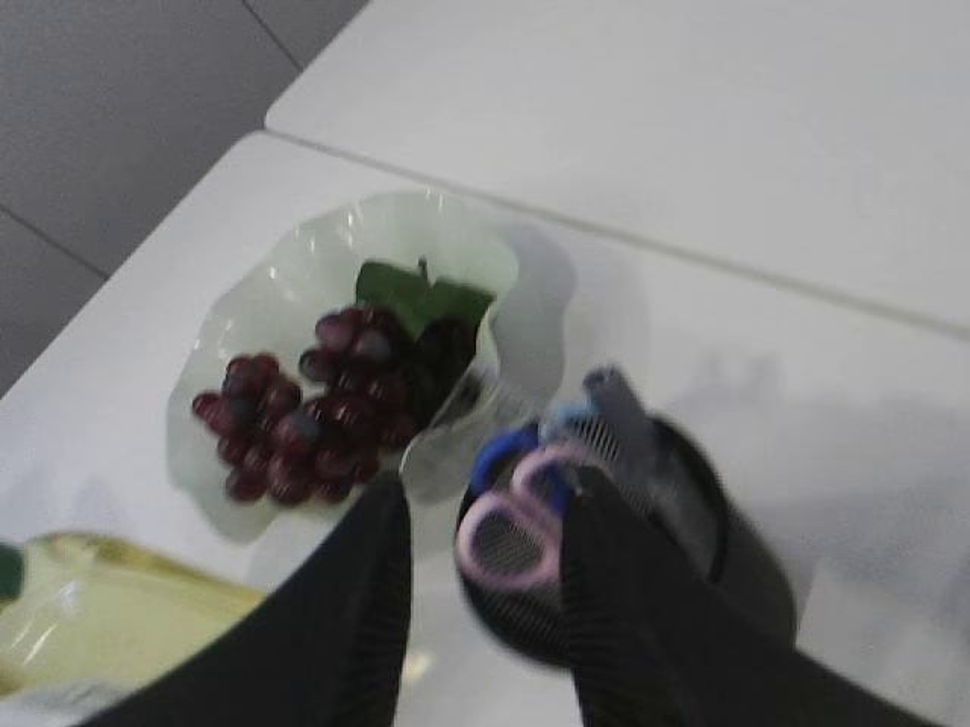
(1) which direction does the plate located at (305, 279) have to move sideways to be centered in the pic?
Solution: right
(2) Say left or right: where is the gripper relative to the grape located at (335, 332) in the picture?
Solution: right
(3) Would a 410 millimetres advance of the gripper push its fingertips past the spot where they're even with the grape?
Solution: yes
